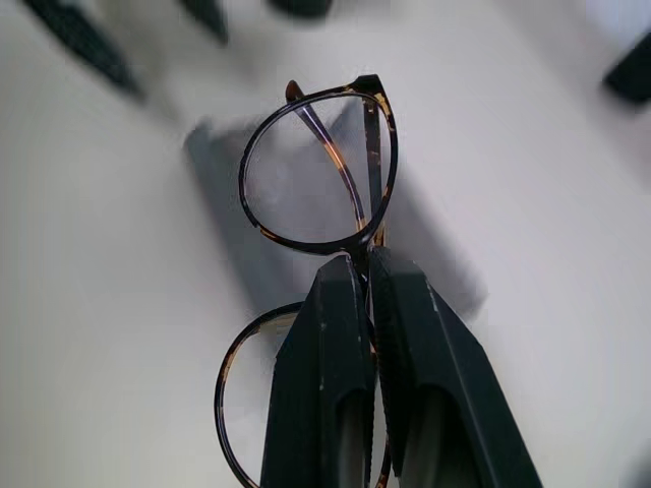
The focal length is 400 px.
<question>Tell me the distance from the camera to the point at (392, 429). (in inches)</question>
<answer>Depth: 2.7 inches.</answer>
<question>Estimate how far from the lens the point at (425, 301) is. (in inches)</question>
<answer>It's about 2.8 inches away.</answer>
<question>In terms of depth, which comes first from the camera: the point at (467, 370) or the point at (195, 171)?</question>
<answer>the point at (467, 370)</answer>
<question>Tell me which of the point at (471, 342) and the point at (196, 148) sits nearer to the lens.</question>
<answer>The point at (471, 342) is the nearer one.</answer>
